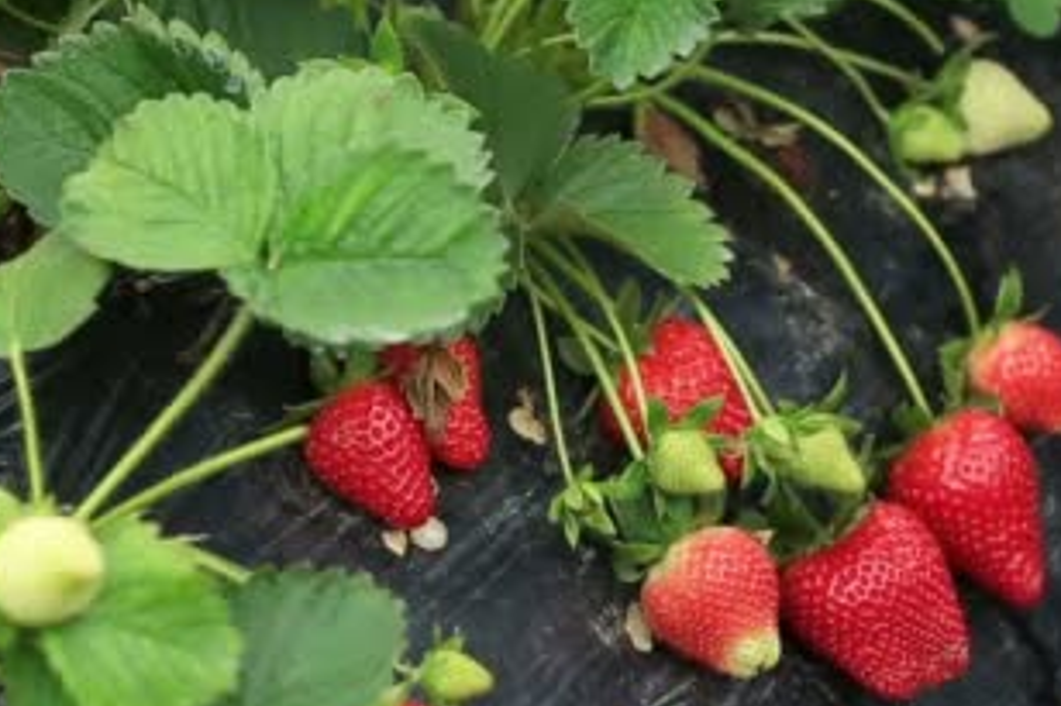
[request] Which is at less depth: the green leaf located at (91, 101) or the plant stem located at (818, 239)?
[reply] That would be the green leaf.
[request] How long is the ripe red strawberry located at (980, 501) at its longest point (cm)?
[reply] Estimated 4.5 cm.
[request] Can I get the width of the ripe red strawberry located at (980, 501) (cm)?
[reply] Maybe 2.7 cm.
